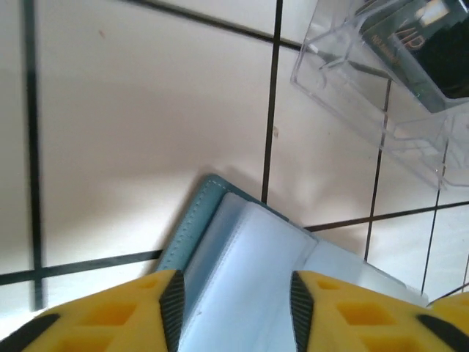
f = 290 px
1. my fingertips and the card holder at column 253, row 264, less than 2.1 centimetres apart?
No.
